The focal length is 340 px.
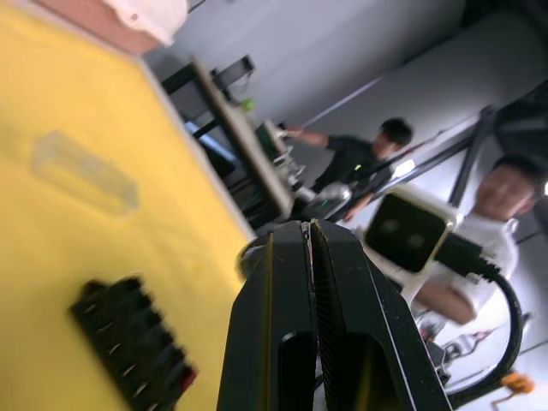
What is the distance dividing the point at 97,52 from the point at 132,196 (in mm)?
270

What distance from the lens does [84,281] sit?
9.06 inches

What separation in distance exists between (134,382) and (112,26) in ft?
1.639

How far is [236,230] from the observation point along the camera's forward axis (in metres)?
0.609

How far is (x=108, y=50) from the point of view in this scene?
1.661ft

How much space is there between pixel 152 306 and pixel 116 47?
483 millimetres

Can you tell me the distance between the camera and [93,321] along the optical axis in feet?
0.690

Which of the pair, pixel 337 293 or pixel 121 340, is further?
pixel 121 340

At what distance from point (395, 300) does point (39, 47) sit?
0.419m

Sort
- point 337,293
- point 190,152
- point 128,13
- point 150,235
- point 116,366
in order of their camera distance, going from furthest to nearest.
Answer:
point 190,152 → point 128,13 → point 150,235 → point 116,366 → point 337,293

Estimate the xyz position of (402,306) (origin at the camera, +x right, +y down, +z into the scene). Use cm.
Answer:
(2.5, 2.0, 6.5)

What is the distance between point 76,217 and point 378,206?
0.732 ft

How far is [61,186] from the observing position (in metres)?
0.257

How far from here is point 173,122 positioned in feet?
1.994

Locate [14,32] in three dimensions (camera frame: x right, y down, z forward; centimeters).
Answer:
(-24.4, -15.9, 31.6)

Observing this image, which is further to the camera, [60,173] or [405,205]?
[60,173]

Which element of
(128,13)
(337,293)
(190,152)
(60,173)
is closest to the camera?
(337,293)

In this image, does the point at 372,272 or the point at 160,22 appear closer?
the point at 372,272

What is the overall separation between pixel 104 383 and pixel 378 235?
0.194m

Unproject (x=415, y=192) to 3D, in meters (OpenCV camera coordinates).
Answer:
(0.092, -0.006, 0.216)

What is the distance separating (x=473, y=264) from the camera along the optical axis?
196 mm

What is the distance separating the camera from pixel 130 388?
20.9 centimetres

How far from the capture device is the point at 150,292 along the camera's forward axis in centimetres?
28.7
